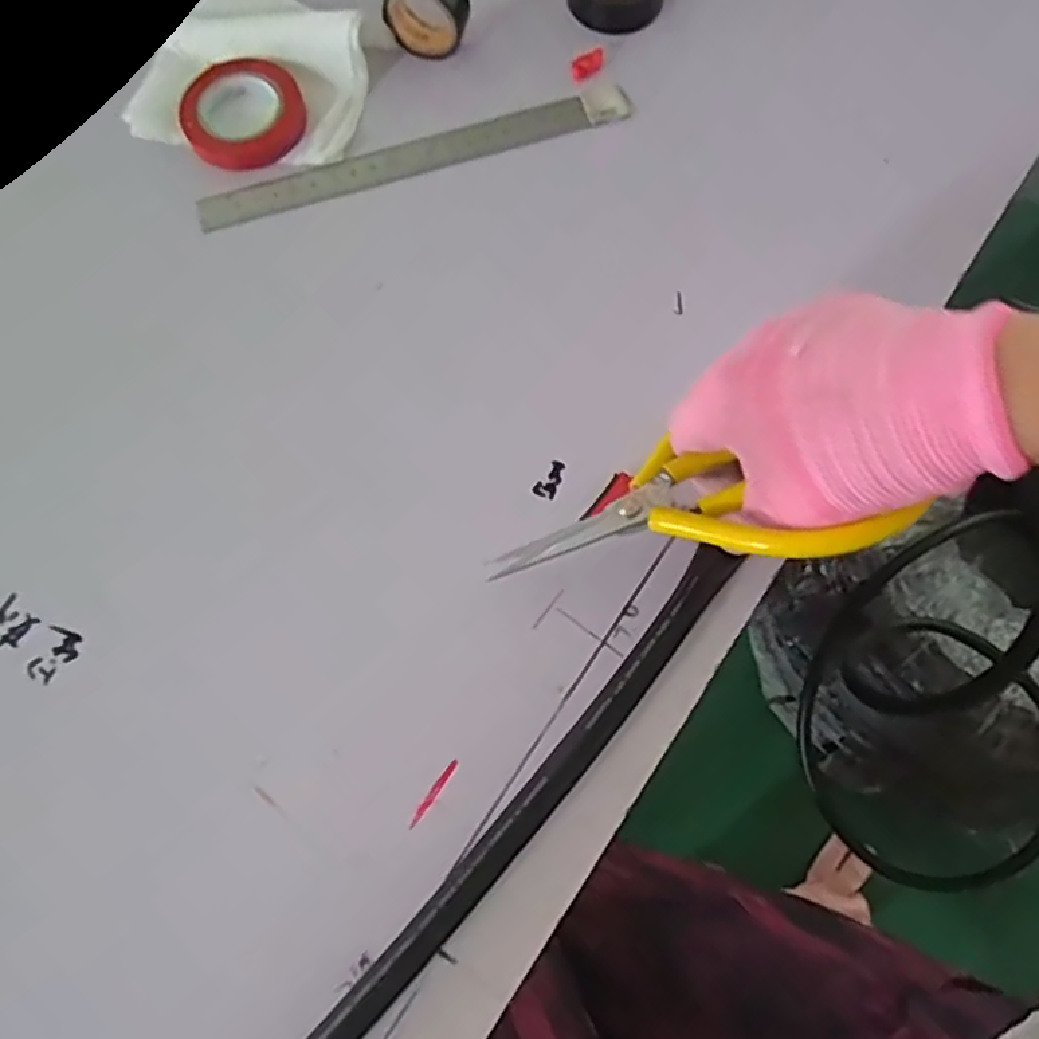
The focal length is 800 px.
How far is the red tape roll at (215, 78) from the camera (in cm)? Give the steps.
Edge pixels: (178, 114), (307, 114)
Actual size ≈ 6.4 cm
Size in pixels = 307 - 178 = 129 px
Distance = focal length × actual size / size in pixels = 800 × 6.4 / 129 = 39.7 cm
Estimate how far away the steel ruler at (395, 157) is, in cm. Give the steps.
Edge pixels: (199, 220), (627, 96)
Actual size ≈ 22.3 cm
Size in pixels = √((627 - 199)² + (220 - 96)²) = 446 px
Distance = focal length × actual size / size in pixels = 800 × 22.3 / 446 = 40.0 cm
